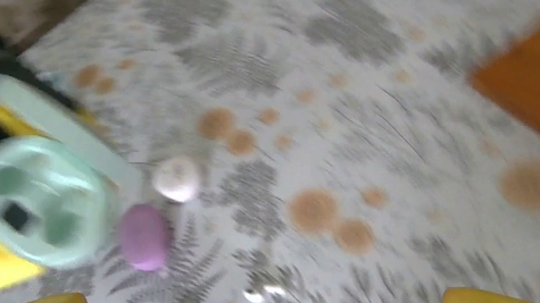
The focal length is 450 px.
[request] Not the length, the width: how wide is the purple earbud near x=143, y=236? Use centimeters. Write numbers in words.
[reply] Five centimetres.
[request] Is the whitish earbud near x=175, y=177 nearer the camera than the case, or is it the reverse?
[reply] The case.
